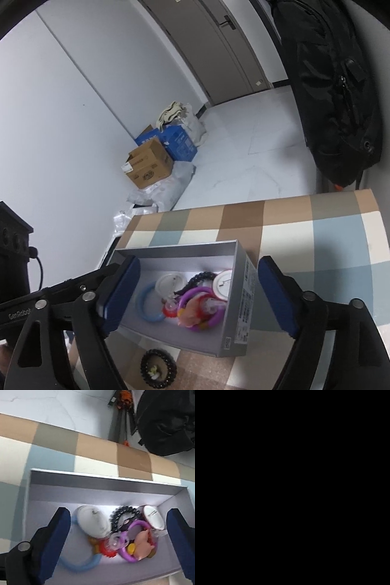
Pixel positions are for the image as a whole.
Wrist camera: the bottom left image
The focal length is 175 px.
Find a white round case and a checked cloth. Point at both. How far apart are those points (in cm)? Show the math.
White round case: at (93, 520), depth ≈ 18.5 cm
Checked cloth: at (4, 473), depth ≈ 17.0 cm
Gap across the image ≈ 11.5 cm
Depth gap = 18.5 - 17.0 = 1.5 cm
Distance = √(gap across the image² + depth gap²) = √(11.5² + 1.5²) = 11.6 cm
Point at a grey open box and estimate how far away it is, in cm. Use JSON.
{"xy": [106, 486], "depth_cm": 17.0}
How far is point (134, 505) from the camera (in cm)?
22.2
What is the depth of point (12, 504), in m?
0.158
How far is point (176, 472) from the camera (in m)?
0.312
